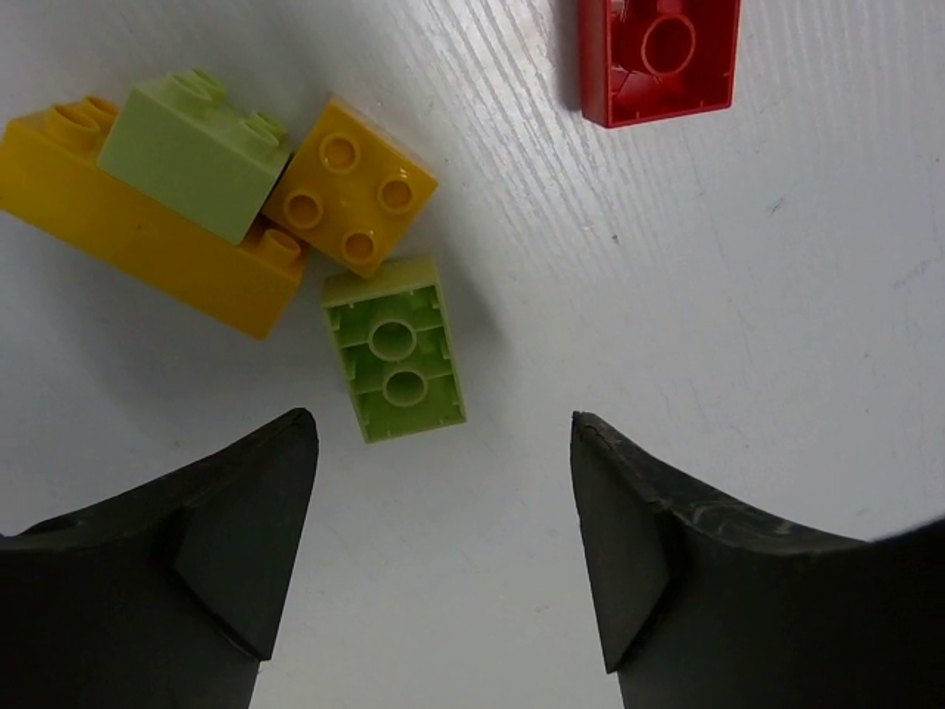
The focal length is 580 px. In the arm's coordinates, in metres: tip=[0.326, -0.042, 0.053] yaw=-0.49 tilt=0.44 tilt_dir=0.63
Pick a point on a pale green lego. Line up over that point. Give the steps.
Pale green lego: pixel (204, 158)
Where the gripper would land: (428, 381)
Error right in the image ≈ -0.047 m
Error up in the image ≈ 0.067 m
Image right, in the arm's axes = (cos(yaw), sin(yaw)) = (cos(-0.49), sin(-0.49)) = (0.882, -0.471)
Image up, in the arm's axes = (-sin(yaw), cos(yaw)) = (0.471, 0.882)
Move = error right × image right + error up × image up = -0.047 × (0.882, -0.471) + 0.067 × (0.471, 0.882) = (-0.010, 0.081) m
Target = tip + move = (0.326, -0.042) + (-0.010, 0.081) = (0.316, 0.039) m
Distance to move = √((-0.010)² + 0.081²) = 0.082 m
Lined up before moving (within 0.02 m)? 0.082 ≥ 0.02, so no
